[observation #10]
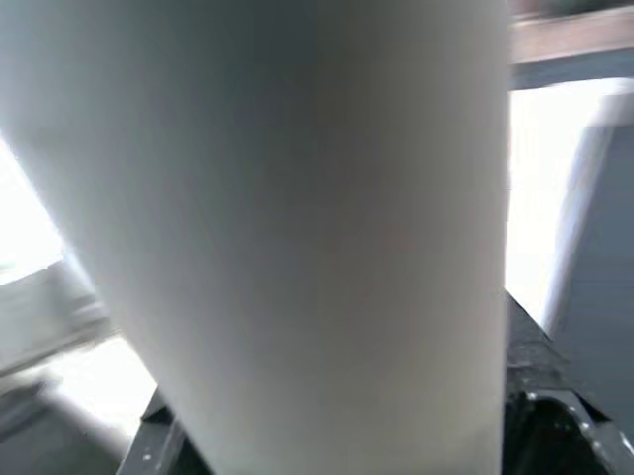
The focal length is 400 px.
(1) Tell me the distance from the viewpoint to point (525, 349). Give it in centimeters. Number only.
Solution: 6.5
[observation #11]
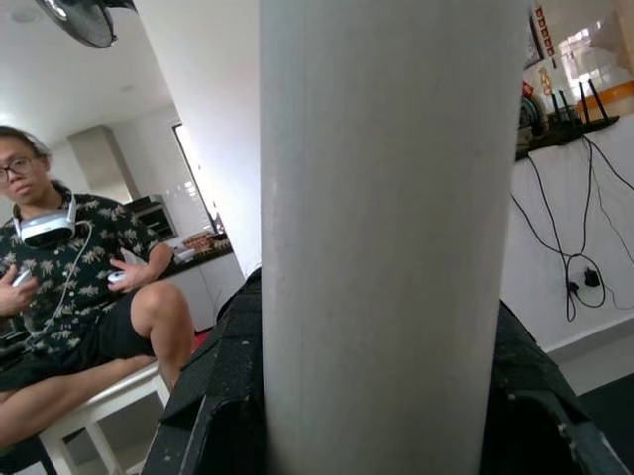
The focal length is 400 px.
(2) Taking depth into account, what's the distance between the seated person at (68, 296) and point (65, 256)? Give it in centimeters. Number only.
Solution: 12.2
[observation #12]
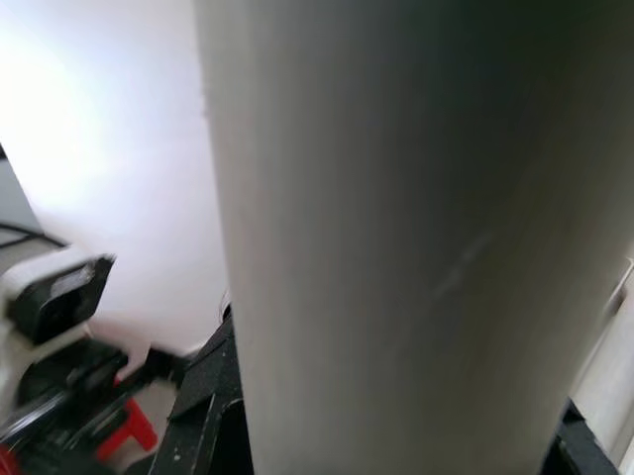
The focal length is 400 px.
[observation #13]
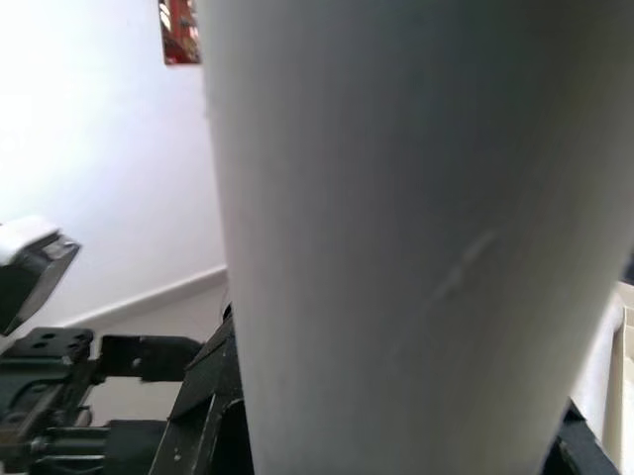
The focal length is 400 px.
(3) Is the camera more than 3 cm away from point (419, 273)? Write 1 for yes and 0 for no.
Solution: 1
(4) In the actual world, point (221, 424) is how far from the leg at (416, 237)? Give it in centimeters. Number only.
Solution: 4.3
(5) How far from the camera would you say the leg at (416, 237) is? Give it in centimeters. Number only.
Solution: 4.5
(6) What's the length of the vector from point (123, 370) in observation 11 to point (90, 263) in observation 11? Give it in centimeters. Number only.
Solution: 35.5
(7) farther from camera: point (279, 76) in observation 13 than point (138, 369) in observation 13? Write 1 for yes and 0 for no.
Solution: 0
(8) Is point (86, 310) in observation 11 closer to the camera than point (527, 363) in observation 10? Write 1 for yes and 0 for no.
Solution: 0
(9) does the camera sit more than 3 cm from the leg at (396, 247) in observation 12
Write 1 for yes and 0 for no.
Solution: 1
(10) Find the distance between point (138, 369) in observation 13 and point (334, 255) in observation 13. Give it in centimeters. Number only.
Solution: 17.3
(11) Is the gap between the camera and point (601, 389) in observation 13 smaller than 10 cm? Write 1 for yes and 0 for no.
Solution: 0
